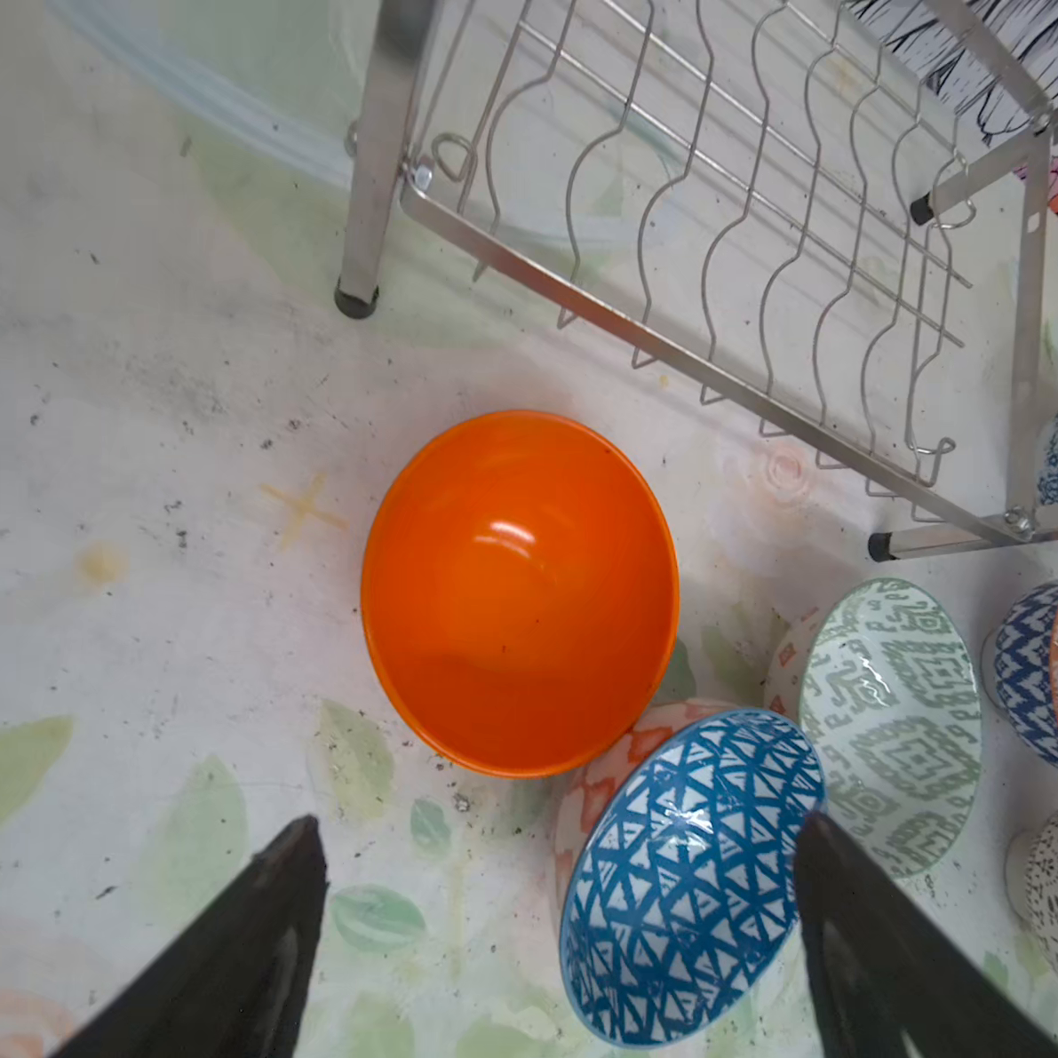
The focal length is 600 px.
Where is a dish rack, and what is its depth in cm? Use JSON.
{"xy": [741, 116], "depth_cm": 35.0}
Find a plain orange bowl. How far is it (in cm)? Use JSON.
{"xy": [522, 568], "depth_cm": 24.3}
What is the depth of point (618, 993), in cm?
21.5
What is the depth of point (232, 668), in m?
0.209
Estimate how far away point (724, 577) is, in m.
0.305
